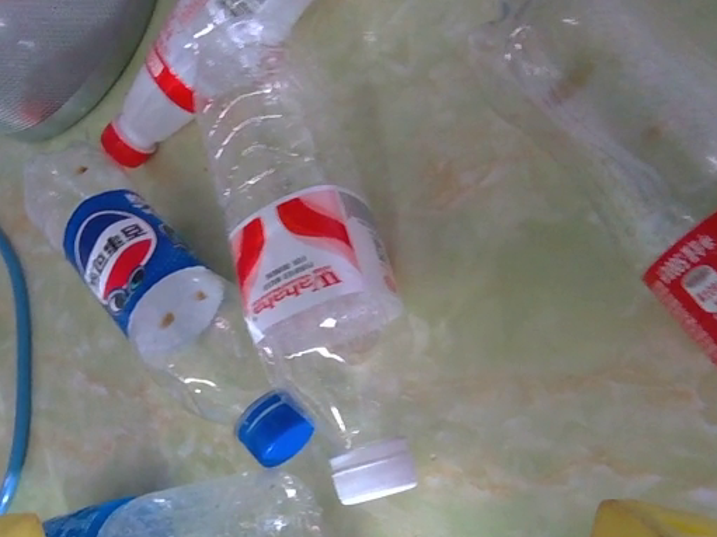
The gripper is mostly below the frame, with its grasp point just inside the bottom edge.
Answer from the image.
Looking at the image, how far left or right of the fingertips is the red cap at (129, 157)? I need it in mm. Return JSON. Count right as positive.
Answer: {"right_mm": -114}
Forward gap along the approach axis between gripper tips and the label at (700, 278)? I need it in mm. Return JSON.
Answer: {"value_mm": 74}
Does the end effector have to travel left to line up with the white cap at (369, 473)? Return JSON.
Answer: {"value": false}
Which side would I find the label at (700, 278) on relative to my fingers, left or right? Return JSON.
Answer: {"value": "right"}
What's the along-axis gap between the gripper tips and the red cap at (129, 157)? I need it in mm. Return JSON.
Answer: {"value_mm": 287}
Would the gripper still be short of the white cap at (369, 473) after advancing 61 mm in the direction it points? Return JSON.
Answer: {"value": true}
